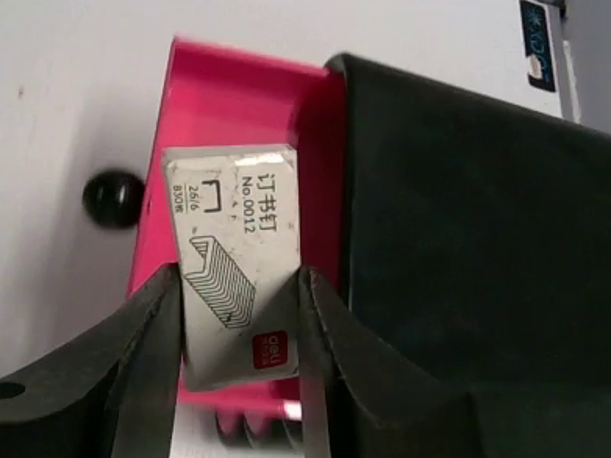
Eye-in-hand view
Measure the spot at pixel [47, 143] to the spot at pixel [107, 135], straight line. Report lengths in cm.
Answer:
4.1 cm
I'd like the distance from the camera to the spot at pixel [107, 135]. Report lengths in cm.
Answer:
43.0 cm
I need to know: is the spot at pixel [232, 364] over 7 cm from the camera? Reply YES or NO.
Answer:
YES
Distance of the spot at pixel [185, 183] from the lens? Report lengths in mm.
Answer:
129 mm
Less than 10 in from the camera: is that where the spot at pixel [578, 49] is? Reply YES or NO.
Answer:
NO
